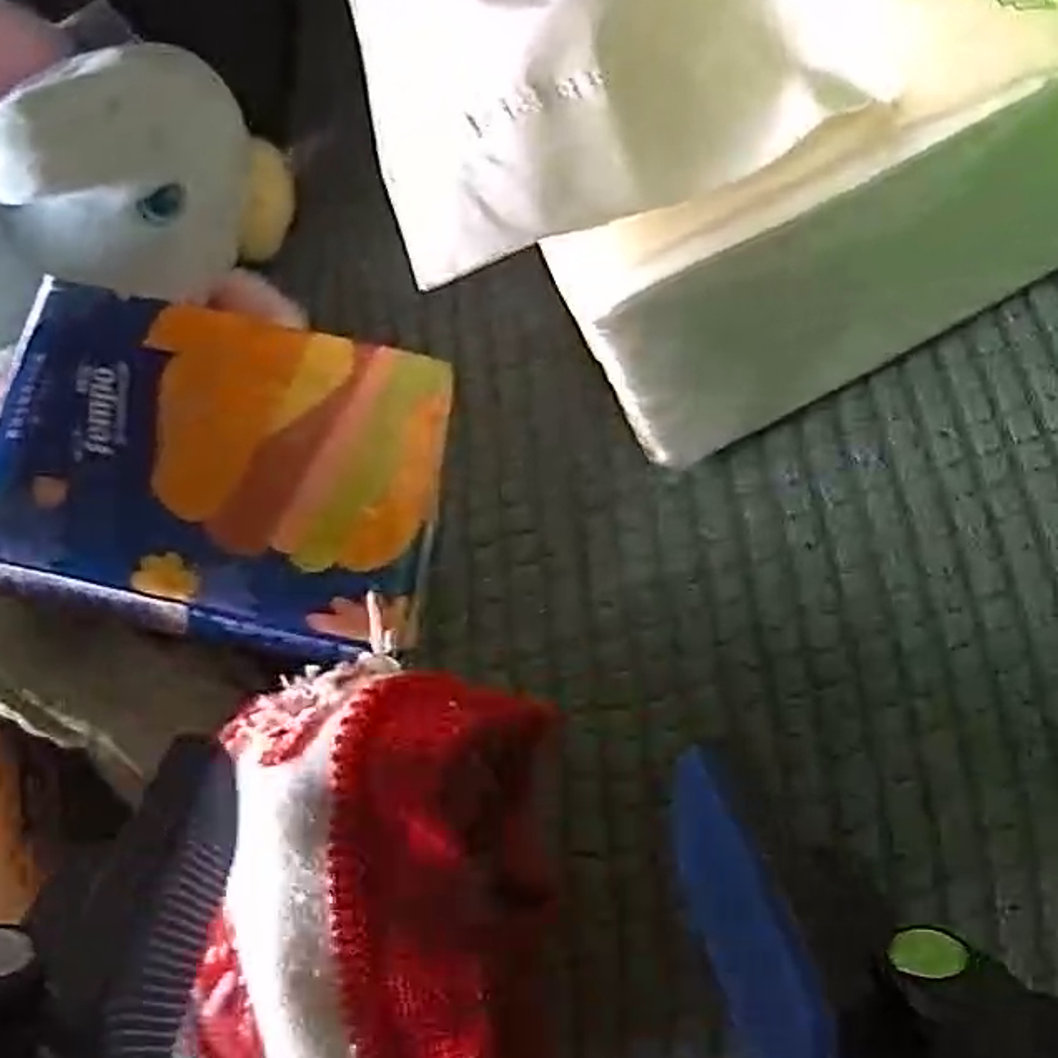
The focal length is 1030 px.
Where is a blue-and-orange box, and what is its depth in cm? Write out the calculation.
Location: (180, 468)
Edges: (172, 633), (242, 316)
Size in the image = √((242 - 172)² + (633 - 316)²) = 325 px
Actual size ≈ 5.5 cm
Distance = focal length · actual size / size in the image = 1030 · 5.5 / 325 = 17.4 cm
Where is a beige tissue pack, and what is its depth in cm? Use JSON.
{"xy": [791, 115], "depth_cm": 12.5}
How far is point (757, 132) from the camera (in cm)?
12.5
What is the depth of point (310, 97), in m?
0.268
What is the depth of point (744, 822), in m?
0.093
